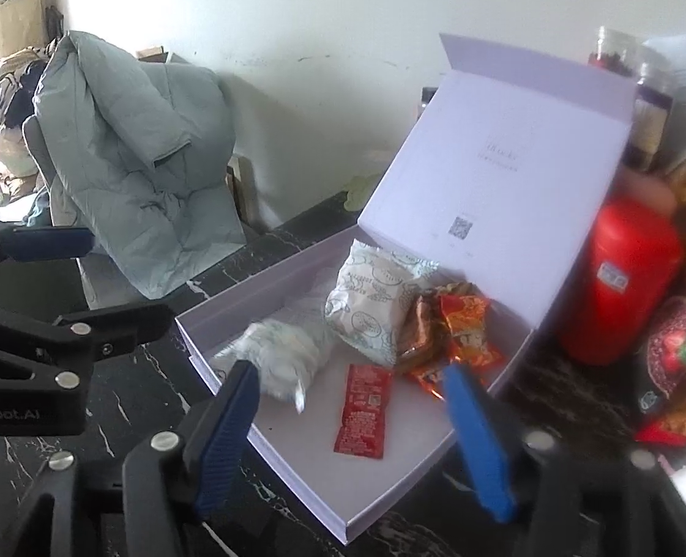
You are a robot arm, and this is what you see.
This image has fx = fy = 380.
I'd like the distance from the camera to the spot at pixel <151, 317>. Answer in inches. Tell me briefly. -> Somewhere near 5.5 inches.
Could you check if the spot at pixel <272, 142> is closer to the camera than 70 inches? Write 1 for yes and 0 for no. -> 1
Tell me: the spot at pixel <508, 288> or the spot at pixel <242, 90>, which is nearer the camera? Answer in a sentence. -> The spot at pixel <508, 288> sits closer.
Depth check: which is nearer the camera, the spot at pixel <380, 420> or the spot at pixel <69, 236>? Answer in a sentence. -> It's the spot at pixel <69, 236>.
